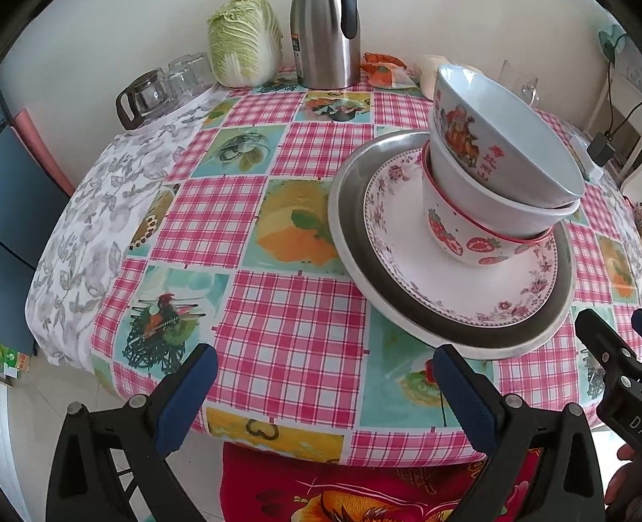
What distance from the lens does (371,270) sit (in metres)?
0.164

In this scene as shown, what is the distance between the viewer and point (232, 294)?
223 millimetres

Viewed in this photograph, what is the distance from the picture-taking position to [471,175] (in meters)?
0.112

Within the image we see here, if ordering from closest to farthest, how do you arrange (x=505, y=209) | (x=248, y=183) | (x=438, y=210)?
1. (x=505, y=209)
2. (x=438, y=210)
3. (x=248, y=183)

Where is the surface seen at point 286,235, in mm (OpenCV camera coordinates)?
(-34, -25, 250)

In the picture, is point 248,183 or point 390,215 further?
point 248,183

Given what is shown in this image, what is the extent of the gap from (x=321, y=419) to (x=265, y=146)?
32.6 cm

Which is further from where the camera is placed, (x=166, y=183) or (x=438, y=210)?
(x=166, y=183)

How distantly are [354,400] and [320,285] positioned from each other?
10.0cm

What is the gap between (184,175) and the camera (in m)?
0.314

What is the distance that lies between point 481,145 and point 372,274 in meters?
0.101

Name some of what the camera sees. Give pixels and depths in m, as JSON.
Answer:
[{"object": "metal plate", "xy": [353, 218], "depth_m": 0.188}, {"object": "strawberry bowl", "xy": [463, 240], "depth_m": 0.151}, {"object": "checked tablecloth", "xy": [290, 312], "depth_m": 0.211}, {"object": "floral plate", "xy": [472, 274], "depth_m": 0.181}]

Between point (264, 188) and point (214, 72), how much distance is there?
14.14 inches

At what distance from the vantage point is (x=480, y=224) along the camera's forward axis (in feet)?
0.419

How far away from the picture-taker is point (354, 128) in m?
0.332

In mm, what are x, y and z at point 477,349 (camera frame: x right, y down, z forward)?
(93, 52, 127)

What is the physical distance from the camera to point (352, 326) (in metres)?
0.202

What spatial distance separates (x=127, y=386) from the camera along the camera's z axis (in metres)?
0.182
